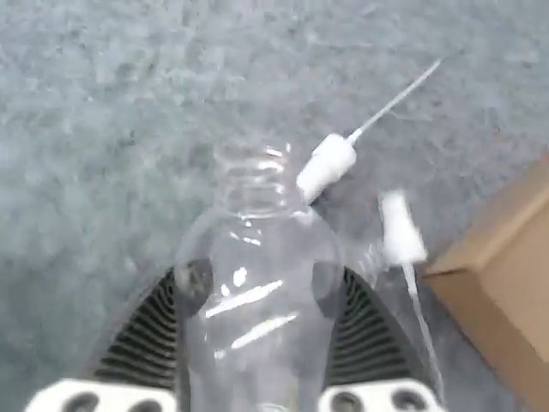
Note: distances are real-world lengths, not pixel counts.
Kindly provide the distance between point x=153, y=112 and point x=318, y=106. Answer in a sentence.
Taking depth into account, point x=153, y=112 and point x=318, y=106 are 4 inches apart.
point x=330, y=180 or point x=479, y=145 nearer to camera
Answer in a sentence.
Point x=330, y=180 and point x=479, y=145 differ in depth, and the closer of them is point x=330, y=180.
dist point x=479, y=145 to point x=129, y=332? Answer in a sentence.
The Euclidean distance from point x=479, y=145 to point x=129, y=332 measures 10 inches.
